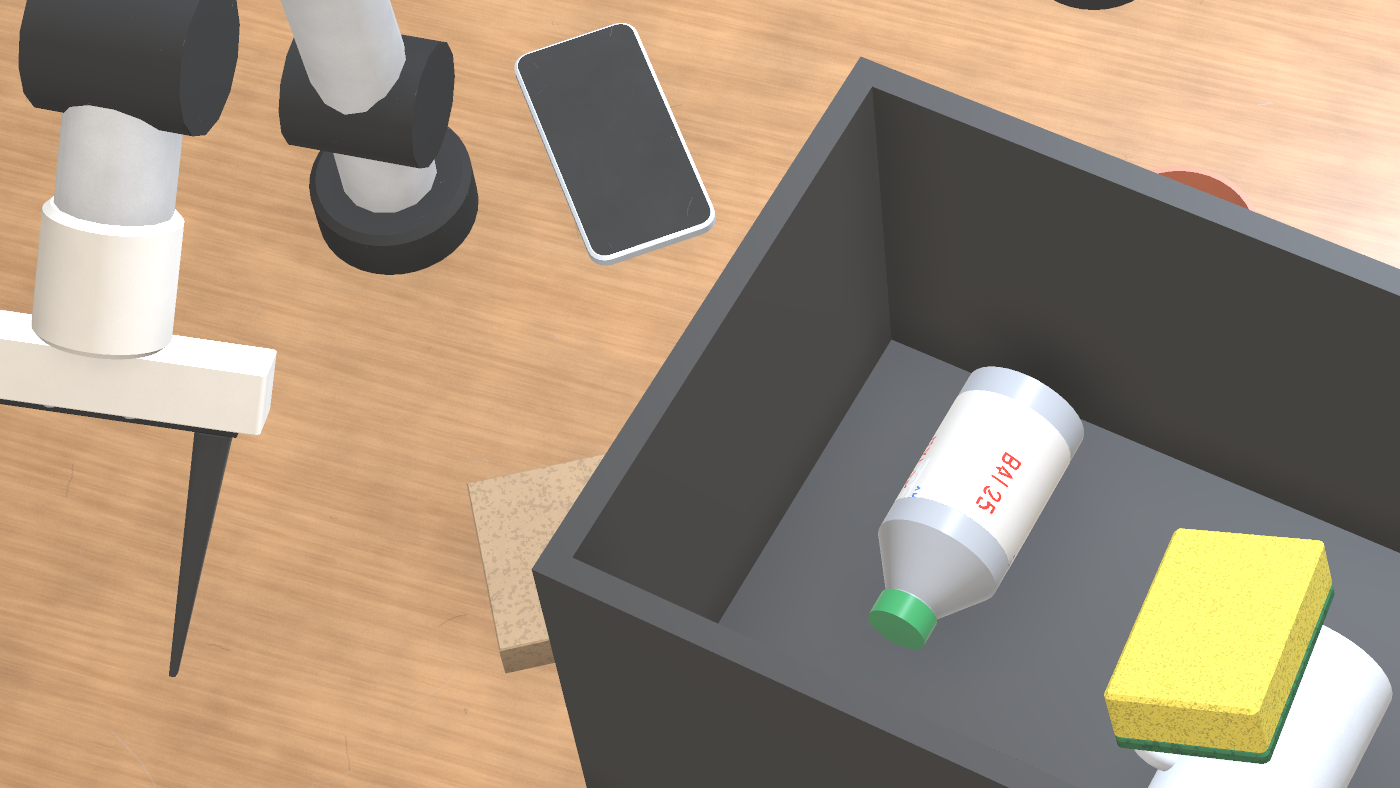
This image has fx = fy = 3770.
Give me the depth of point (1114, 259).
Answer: The camera is 174 centimetres from point (1114, 259).
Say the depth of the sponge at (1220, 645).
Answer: It's roughly 165 centimetres from the lens.
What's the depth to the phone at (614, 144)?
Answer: The phone at (614, 144) sits about 198 centimetres away.
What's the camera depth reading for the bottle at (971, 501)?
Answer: It's roughly 178 centimetres from the lens.
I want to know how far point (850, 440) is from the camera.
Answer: Roughly 188 centimetres.
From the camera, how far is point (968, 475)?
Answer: 179 centimetres or so.
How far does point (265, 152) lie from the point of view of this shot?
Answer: Estimated at 201 centimetres.
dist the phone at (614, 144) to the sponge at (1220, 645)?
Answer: Looks like 49 centimetres.
